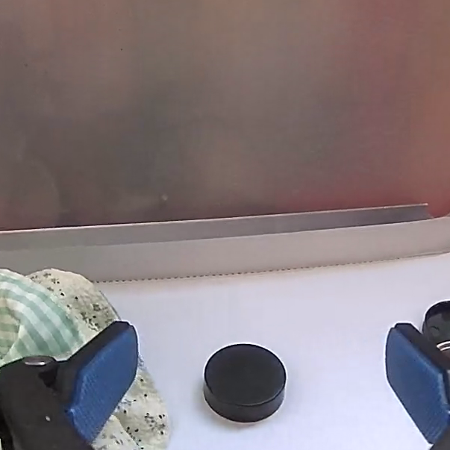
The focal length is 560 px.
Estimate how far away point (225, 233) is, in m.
0.26
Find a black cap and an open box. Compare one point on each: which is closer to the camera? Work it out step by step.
Black cap: at (244, 380), depth: about 21.5 cm
Open box: at (338, 313), depth: about 26.0 cm
Compare the depths: 21.5 < 26.0
Closer: black cap
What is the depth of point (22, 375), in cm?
9.2
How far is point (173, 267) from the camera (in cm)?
26.6
